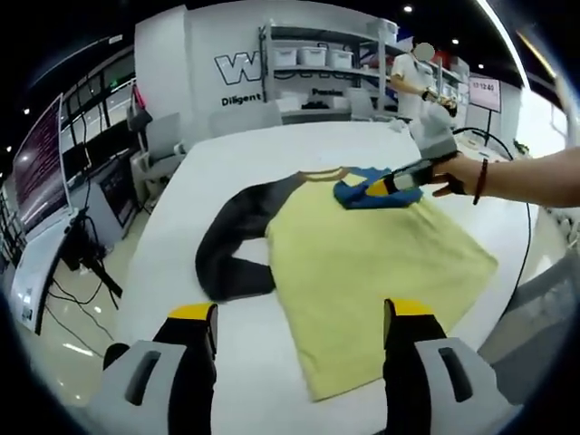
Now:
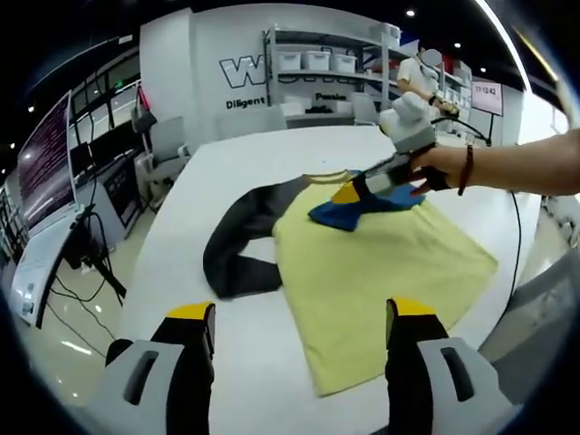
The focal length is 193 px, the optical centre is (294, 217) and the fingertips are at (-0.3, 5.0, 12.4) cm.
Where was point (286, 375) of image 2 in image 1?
[281, 380]
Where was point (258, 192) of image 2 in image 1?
[251, 191]
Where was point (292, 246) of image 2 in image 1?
[286, 246]
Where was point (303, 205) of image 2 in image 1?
[297, 204]
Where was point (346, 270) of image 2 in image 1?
[342, 272]
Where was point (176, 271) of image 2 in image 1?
[169, 272]
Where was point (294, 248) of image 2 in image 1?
[288, 249]
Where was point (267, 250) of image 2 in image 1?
[259, 252]
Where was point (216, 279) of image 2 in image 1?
[208, 281]
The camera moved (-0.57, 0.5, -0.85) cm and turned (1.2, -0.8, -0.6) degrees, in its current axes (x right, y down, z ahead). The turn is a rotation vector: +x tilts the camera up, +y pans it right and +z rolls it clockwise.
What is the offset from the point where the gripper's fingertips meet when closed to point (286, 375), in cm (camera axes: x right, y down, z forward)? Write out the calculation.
In image 1: (281, 380)
Lens distortion: too large to triangulate
Estimated depth ≈ 14.3 cm
Right of the camera ≈ -0.7 cm
Down from the camera ≈ 15.7 cm
Offset = (right, down, depth) - fingertips = (-0.7, 15.7, 14.3) - (-0.3, 5.0, 12.4) = (-0.4, 10.7, 1.9) cm
Is that point where the fingertips would close? no
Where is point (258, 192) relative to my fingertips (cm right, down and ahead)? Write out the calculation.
In image 1: (251, 191)
Lens distortion: small
Corrected for the turn = (251, 191) rotated by (-1.2, 0.8, 0.6) degrees = (254, 195)
Disparity in x = 254 - 258 = -4 px, too small to triangulate
Estimated depth ≈ 34.7 cm
Right of the camera = (x - centre x) · depth / focal length = (258 - 294) · 34.7 / 193 = -6.5 cm
Down from the camera = (y - centre y) · depth / focal length = (192 - 217) · 34.7 / 193 = -4.5 cm
Offset = (right, down, depth) - fingertips = (-6.5, -4.5, 34.7) - (-0.3, 5.0, 12.4) = (-6.2, -9.5, 22.3) cm
Is that point where the fingertips would close? no
